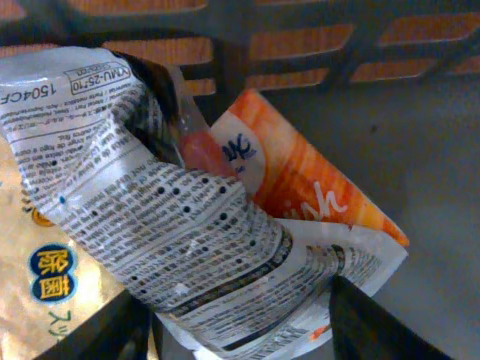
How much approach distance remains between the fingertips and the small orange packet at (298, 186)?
1.9 centimetres or so.
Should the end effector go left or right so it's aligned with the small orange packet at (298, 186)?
Right!
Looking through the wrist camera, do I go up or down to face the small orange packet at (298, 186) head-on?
In the picture, up.
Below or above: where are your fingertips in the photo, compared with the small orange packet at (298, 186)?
In the photo, the fingertips are below the small orange packet at (298, 186).
